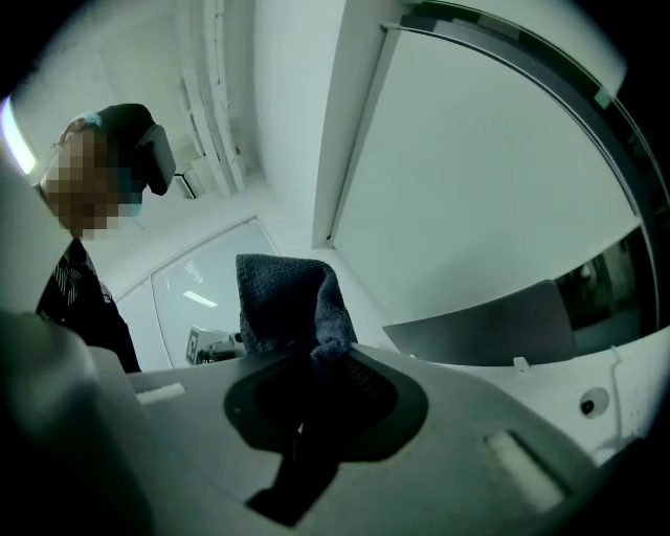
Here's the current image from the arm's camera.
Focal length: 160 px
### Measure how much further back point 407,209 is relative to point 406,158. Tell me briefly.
Looks like 10.7 cm.

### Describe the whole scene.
A wide-angle view looks up into a pale room with white walls and pipes along the ceiling. A dark, textured cloth sits upright in the middle, above a light-coloured surface with a black part on it. A person with a pixelated face is at the left, and a large pale panel with a curved dark edge fills the upper right.

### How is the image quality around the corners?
Dark, with strong fisheye distortion.

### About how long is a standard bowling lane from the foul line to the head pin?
It is about 18.3 metres, or 60 feet.

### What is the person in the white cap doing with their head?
The cap is dark rather than white, and the person's head is leaning into view from the left.

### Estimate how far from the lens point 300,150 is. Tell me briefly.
Around 67.2 cm.

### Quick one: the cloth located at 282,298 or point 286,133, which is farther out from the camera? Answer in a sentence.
Point 286,133 is the farther one.

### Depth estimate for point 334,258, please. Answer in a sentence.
The depth is 124.1 cm.

